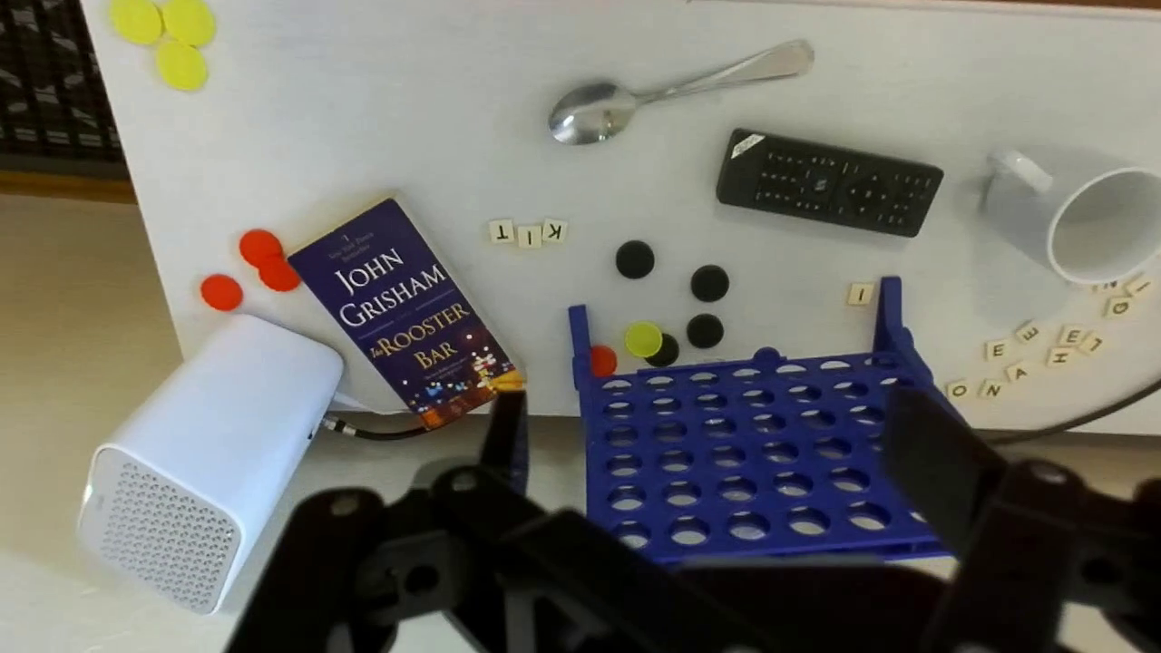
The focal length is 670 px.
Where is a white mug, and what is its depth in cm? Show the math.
Pixel: (1078, 225)
Endpoints: (1067, 279), (1080, 150)
Span in the image = √((1080 − 1067)² + (279 − 150)²) = 130 px
Real span ≈ 9.2 cm
Depth = focal length × real span / span in the image = 670 × 9.2 / 130 = 47.4 cm
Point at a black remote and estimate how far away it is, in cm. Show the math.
Pixel: (795, 178)
Endpoints: (723, 164), (930, 204)
Span in the image = √((930 − 723)² + (204 − 164)²) = 211 px
Real span ≈ 16.2 cm
Depth = focal length × real span / span in the image = 670 × 16.2 / 211 = 51.4 cm
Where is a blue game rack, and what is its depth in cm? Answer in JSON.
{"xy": [736, 472], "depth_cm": 43.0}
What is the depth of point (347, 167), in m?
0.511
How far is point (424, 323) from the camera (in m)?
0.547
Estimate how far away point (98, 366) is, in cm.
75.1
